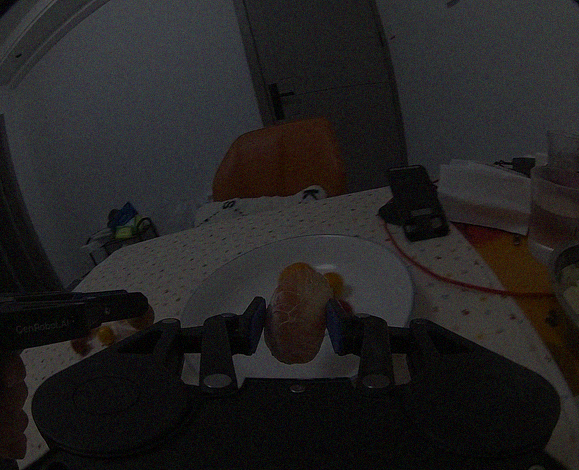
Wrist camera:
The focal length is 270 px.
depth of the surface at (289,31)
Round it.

1.3 meters

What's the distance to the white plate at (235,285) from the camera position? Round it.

0.3 meters

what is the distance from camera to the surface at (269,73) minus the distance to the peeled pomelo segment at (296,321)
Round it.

1.3 meters

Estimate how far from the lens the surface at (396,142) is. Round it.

1.6 meters

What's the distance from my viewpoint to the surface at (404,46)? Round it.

1.1 meters

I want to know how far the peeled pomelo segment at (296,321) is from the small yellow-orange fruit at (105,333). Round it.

0.3 meters

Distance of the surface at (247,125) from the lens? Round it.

1.6 meters

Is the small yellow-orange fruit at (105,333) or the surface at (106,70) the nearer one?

The small yellow-orange fruit at (105,333)

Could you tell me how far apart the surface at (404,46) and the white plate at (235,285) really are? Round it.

1.5 meters

